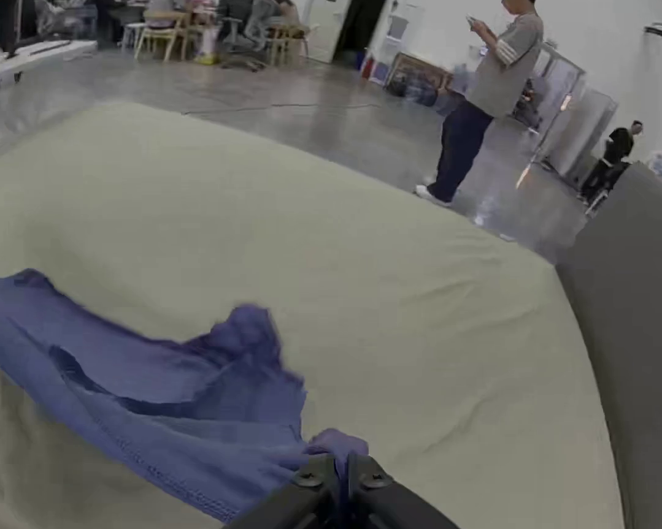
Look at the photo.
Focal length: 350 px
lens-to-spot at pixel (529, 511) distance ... 41.2cm.
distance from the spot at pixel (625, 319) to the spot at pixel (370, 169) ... 209.7cm.
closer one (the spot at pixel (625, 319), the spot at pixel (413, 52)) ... The spot at pixel (625, 319).
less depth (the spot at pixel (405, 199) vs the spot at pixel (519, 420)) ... The spot at pixel (519, 420).
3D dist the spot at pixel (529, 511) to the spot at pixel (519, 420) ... 18.0cm.
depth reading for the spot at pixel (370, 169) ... 254.8cm.
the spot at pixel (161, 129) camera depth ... 104.3cm.
